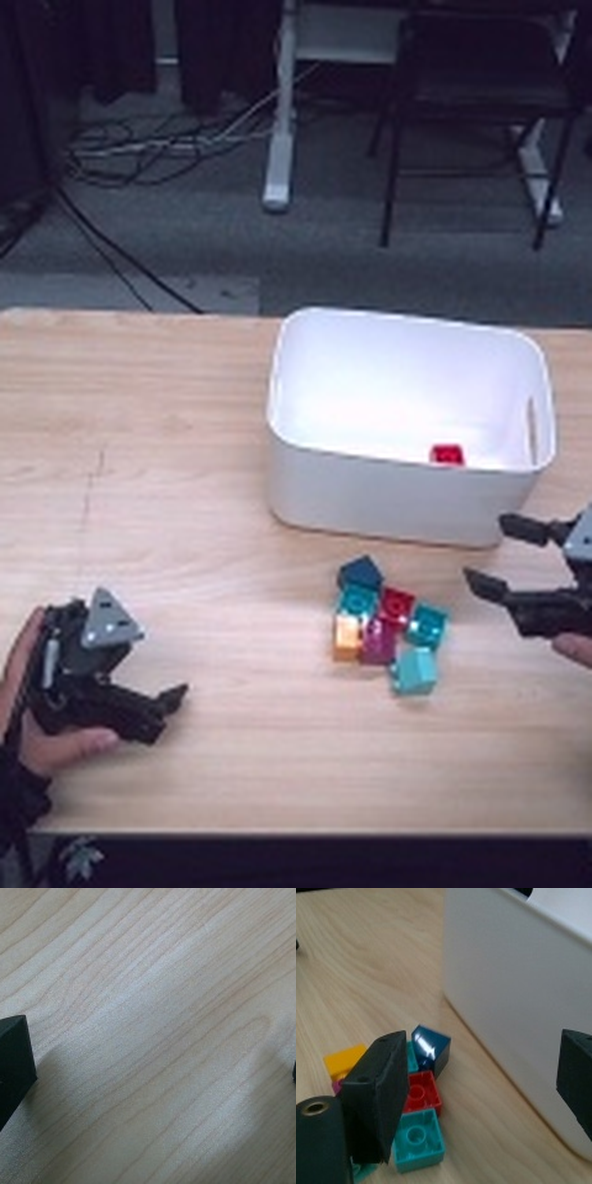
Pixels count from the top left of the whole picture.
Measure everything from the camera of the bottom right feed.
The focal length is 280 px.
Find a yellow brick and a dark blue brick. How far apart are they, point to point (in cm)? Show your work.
Yellow brick: at (343, 1061), depth ≈ 20.8 cm
Dark blue brick: at (431, 1046), depth ≈ 22.7 cm
Offset in the image plane ≈ 6.4 cm
Depth offset = 22.7 − 20.8 = 1.9 cm
Distance = √(offset in the image plane² + depth offset²) = √(6.4² + 1.9²) = 6.7 cm
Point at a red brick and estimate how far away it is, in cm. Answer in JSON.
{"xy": [422, 1092], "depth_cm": 20.9}
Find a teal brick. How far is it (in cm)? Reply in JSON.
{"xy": [419, 1138], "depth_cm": 19.1}
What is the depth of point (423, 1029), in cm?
23.8
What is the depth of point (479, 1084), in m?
0.24
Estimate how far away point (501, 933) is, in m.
0.18
